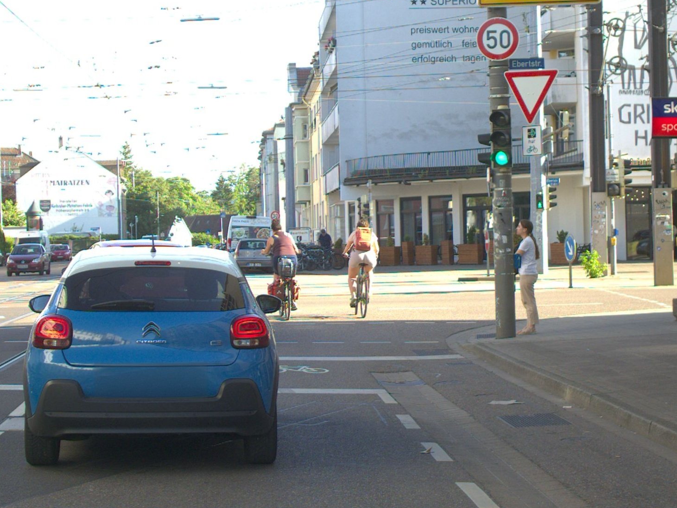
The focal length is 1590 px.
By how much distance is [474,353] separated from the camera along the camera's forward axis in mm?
20843

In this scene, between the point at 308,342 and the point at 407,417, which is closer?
the point at 407,417

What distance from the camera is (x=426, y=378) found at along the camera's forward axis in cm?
1800

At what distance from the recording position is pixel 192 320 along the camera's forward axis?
33.1ft

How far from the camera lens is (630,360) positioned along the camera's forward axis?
1721 cm

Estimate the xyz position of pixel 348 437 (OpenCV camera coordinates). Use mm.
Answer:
(80, 1444, 12557)

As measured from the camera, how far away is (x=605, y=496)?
9.54 metres

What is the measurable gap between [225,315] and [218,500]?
1277 millimetres

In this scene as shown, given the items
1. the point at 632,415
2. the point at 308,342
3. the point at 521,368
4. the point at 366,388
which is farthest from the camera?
the point at 308,342

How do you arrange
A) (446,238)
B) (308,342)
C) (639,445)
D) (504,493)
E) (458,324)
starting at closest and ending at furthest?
(504,493)
(639,445)
(308,342)
(458,324)
(446,238)

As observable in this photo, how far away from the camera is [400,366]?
63.3ft

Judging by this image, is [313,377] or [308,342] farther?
[308,342]

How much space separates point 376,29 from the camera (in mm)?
72788

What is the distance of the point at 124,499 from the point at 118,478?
93cm

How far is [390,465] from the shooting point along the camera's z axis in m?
10.9

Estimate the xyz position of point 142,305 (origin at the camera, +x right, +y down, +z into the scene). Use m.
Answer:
(-1.45, 0.38, 11.68)

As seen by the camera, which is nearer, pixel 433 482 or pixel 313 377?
pixel 433 482

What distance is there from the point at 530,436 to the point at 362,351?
893 centimetres

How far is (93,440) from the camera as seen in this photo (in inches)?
390

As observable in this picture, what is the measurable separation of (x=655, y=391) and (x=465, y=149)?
59172mm

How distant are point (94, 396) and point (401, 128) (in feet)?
207

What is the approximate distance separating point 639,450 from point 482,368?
7563 mm

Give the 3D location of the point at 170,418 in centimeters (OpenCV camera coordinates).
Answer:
(-105, 102, 987)
